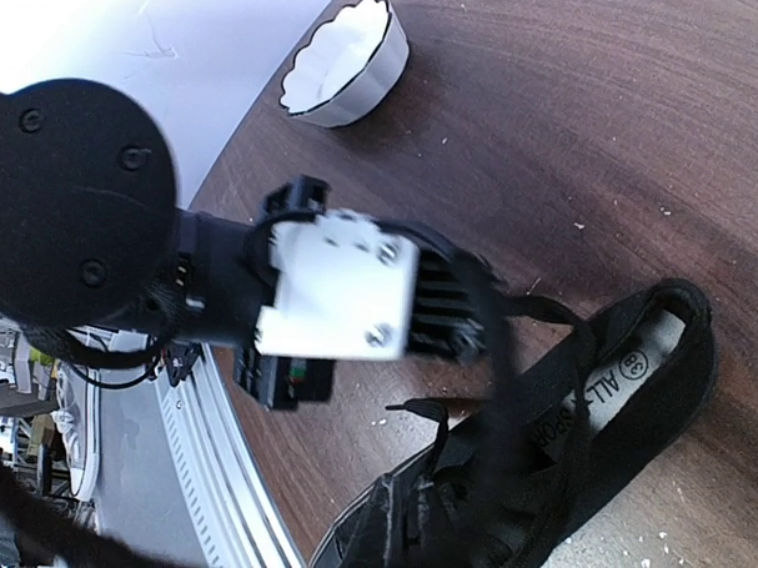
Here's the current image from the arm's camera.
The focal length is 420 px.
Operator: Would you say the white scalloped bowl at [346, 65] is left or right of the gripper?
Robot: Left.
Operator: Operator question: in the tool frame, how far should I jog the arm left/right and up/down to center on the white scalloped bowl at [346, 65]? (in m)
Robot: 0.055 meters left, 0.114 meters up.
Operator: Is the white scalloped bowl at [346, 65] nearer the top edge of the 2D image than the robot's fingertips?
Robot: Yes.
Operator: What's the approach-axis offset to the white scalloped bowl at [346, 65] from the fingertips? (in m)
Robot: 0.373 meters.
